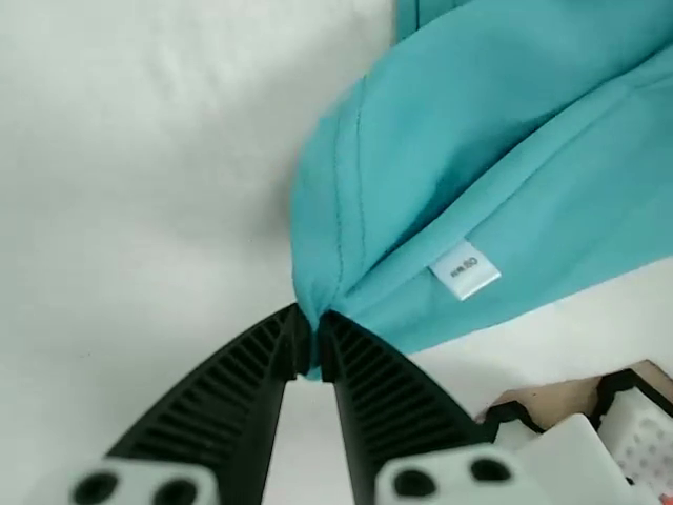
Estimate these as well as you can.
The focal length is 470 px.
- Please tell me the depth of point (x=99, y=284) as seen from the camera. In centimetres, please. Number only.
= 20.5
- How far does point (x=46, y=100) sit from point (x=99, y=284)? In centimetres, please. Number only.
= 7.6
- What's the depth of point (x=436, y=471) in this frame? In centimetres, please. Number only.
= 7.4
- Say the depth of point (x=618, y=280). In centimetres, please. Number only.
= 20.1
- Which of point (x=332, y=44) and point (x=572, y=302) is at the front, depth-wise?
= point (x=332, y=44)
- Can you tell how far point (x=37, y=246) is from the camera? In centimetres, please. Number only.
= 19.8
